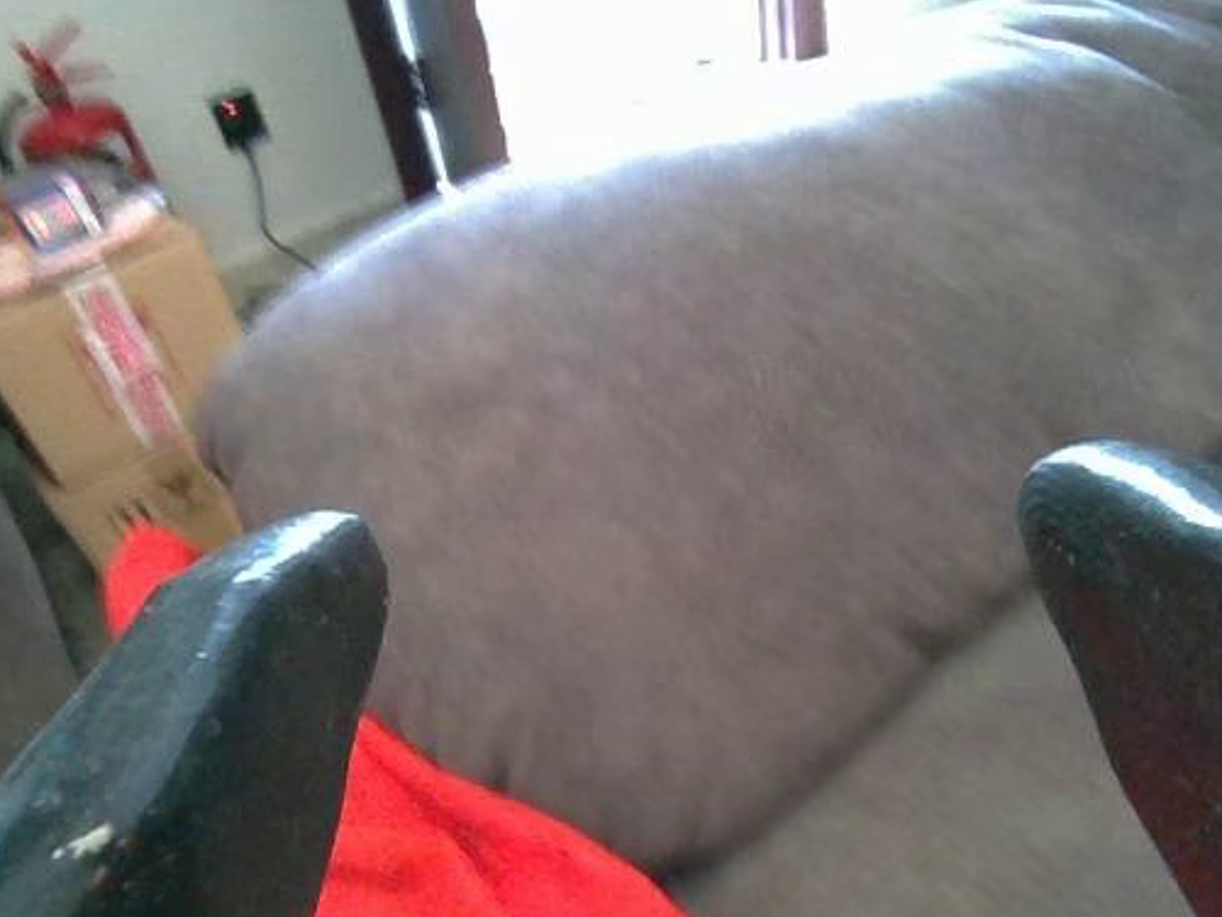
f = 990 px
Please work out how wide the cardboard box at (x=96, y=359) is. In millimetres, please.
224 mm

